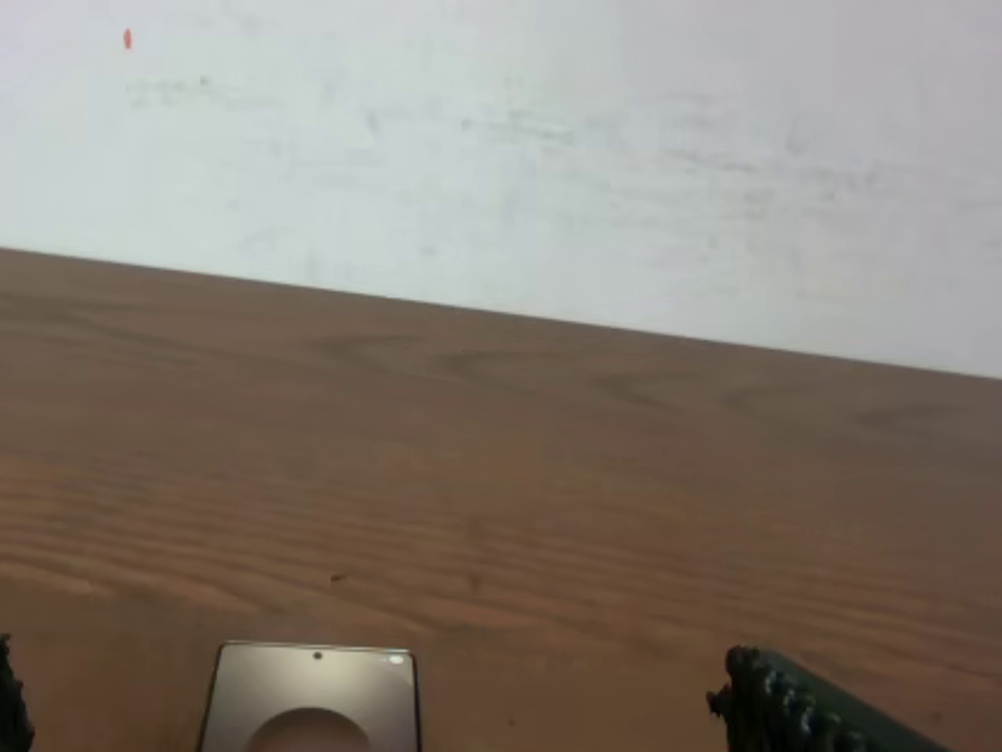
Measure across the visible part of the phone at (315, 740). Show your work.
Physical span ≈ 7.8 cm
Edges: (199, 740), (418, 740)
Span in pixels = 418 − 199 = 219 px
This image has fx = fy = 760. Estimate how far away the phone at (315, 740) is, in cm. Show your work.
Distance from the camera = focal length × physical span / span in pixels = 760 × 7.8 / 219 = 27.1 cm
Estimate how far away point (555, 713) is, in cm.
29.5
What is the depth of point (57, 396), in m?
0.44
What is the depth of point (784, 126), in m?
0.55
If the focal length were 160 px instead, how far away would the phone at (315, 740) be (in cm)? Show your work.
Distance from the camera = focal length × physical span / span in pixels = 160 × 7.8 / 219 = 5.7 cm
